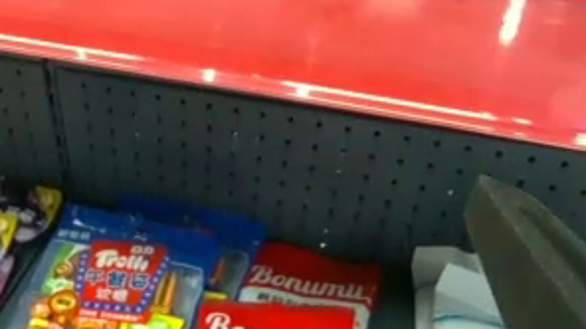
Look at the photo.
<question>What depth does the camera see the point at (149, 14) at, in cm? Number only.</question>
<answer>19.1</answer>
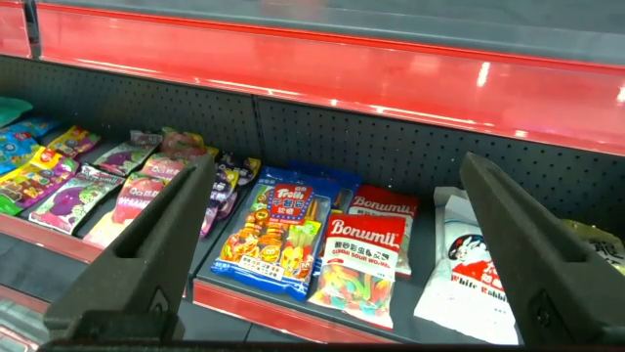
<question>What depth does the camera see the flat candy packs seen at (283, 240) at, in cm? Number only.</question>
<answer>53.9</answer>
